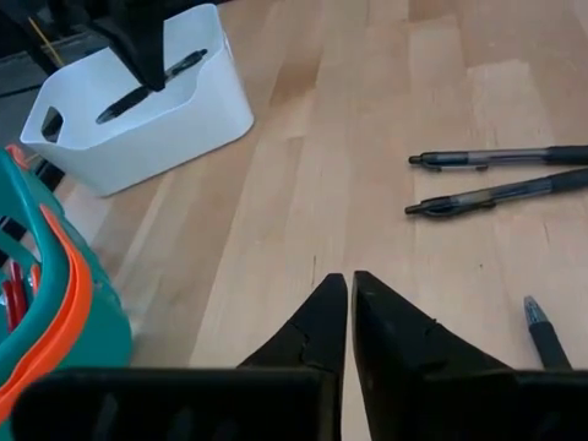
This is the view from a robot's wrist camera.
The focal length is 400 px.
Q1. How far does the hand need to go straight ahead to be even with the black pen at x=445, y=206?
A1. Roughly 147 millimeters

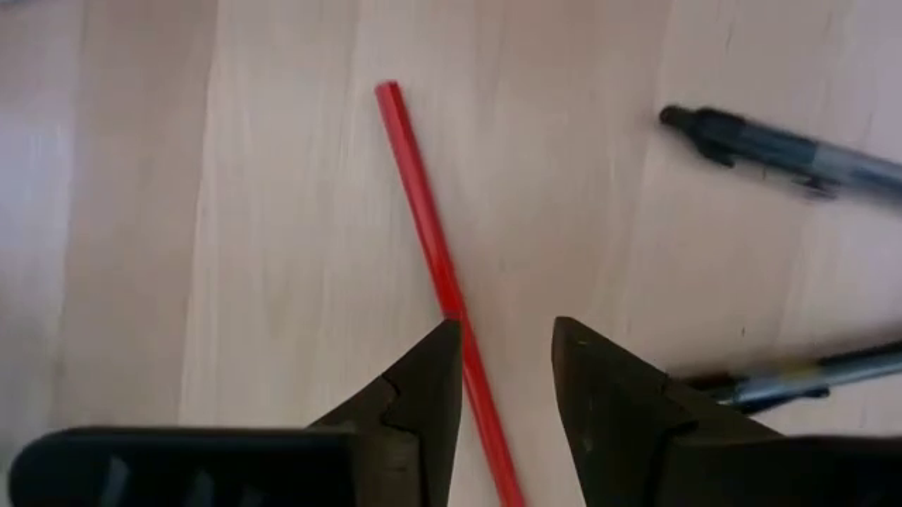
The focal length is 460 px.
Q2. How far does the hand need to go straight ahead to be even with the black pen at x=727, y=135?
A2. Roughly 34 millimeters

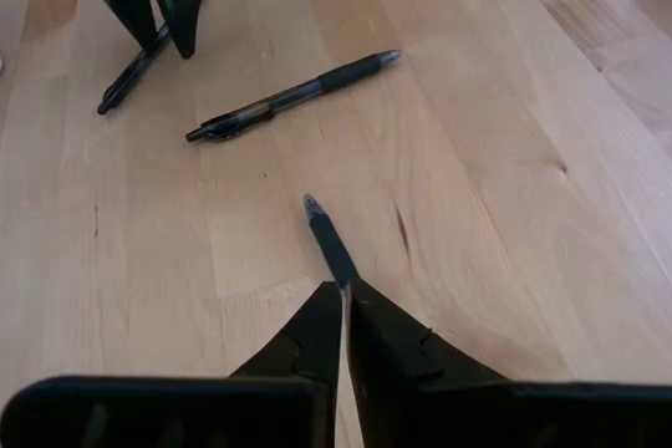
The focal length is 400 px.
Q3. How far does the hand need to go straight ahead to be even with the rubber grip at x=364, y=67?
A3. Roughly 170 millimeters

